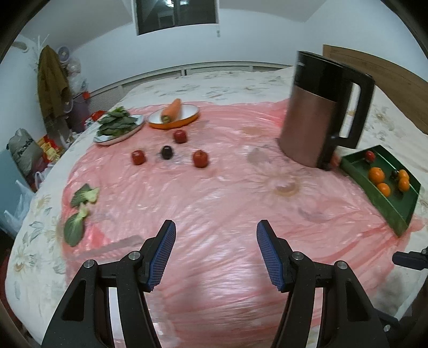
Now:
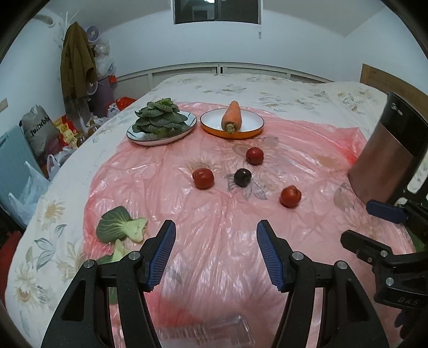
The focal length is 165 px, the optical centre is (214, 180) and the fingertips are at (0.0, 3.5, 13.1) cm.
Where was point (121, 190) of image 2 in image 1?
[86, 175]
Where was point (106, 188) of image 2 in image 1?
[78, 176]
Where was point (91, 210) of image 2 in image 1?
[68, 191]
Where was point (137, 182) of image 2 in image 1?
[96, 168]
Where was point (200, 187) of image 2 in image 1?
[135, 163]
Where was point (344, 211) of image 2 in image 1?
[256, 165]
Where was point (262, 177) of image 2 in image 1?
[183, 150]
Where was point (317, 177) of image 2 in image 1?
[233, 143]
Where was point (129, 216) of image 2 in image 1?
[89, 188]
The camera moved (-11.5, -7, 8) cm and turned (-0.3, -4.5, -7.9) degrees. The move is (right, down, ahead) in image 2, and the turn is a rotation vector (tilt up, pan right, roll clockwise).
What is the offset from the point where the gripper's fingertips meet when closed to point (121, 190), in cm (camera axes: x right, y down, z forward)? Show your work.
In image 1: (86, 175)
Lens distortion: too large to triangulate
Depth ≈ 24.1 cm
Right of the camera ≈ -15.5 cm
Down from the camera ≈ 1.6 cm
From the fingertips = (right, down, depth) - fingertips = (-15.5, 1.6, 24.1) - (0.0, 3.5, 13.1) = (-15.5, -1.9, 11.0) cm
If I closed now, would that point be between the fingertips? no
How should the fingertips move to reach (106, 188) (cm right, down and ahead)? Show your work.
In image 1: (78, 176)
Lens distortion: too large to triangulate
Depth ≈ 24.2 cm
Right of the camera ≈ -18.8 cm
Down from the camera ≈ 1.4 cm
From the fingertips = (right, down, depth) - fingertips = (-18.8, 1.4, 24.2) - (0.0, 3.5, 13.1) = (-18.8, -2.1, 11.1) cm
If I closed now, would that point be between the fingertips? no
